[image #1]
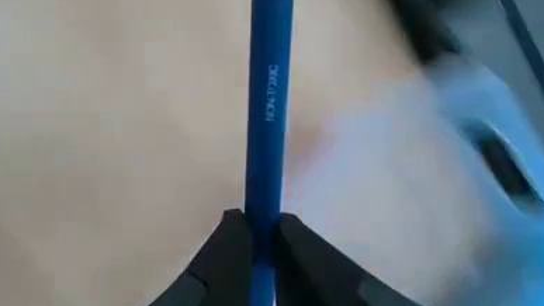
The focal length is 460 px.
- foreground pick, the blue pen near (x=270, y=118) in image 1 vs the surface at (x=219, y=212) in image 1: the blue pen near (x=270, y=118) in image 1
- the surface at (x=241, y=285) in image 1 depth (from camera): 7.0 centimetres
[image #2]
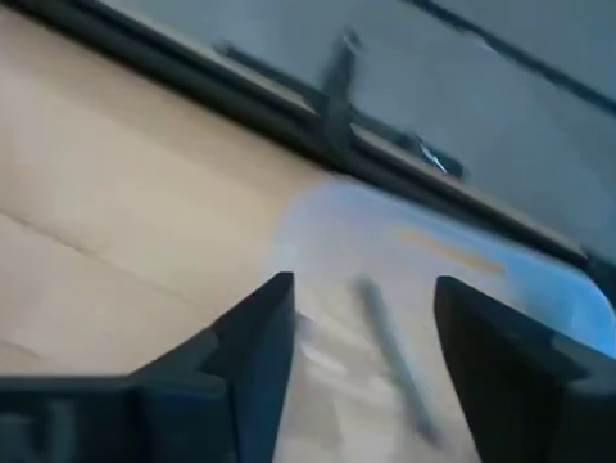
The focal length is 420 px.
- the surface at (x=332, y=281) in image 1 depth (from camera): 7.3 centimetres
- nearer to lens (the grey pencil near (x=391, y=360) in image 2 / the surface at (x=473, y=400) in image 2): the surface at (x=473, y=400) in image 2
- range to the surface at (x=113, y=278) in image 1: 20.9 centimetres
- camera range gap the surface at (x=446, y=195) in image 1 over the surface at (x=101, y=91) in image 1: 11.8 centimetres
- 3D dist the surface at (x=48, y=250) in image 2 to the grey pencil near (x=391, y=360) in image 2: 18.3 centimetres
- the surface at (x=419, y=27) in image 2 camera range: 105.6 centimetres
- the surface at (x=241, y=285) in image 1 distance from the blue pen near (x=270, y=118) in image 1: 3.5 centimetres
